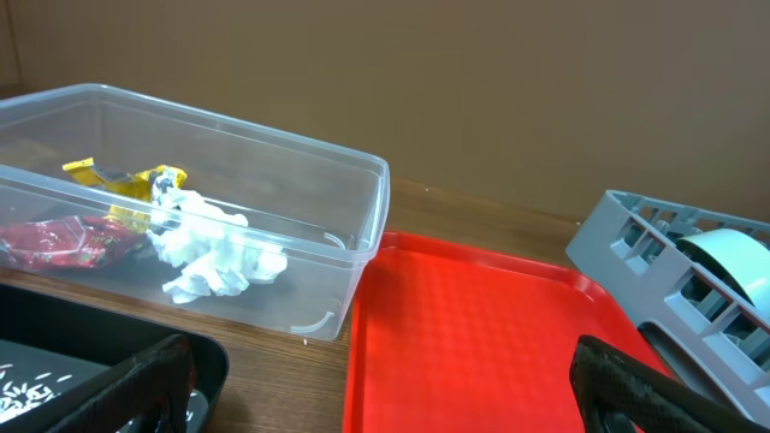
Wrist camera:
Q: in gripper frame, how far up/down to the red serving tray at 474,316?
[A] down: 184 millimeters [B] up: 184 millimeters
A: [A] down: 184 millimeters
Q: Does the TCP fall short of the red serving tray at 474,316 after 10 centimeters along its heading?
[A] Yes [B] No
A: [A] Yes
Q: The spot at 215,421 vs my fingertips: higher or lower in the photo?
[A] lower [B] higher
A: [A] lower
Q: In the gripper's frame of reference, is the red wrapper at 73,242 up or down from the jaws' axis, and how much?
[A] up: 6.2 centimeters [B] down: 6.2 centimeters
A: [B] down: 6.2 centimeters
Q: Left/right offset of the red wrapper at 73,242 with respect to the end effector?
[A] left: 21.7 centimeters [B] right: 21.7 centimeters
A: [A] left: 21.7 centimeters
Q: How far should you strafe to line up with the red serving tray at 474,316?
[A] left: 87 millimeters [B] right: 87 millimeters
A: [B] right: 87 millimeters
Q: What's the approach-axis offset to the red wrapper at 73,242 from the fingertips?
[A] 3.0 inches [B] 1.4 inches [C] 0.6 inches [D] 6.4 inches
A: [D] 6.4 inches
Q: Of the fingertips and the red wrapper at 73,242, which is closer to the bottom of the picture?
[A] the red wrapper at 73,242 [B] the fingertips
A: [B] the fingertips
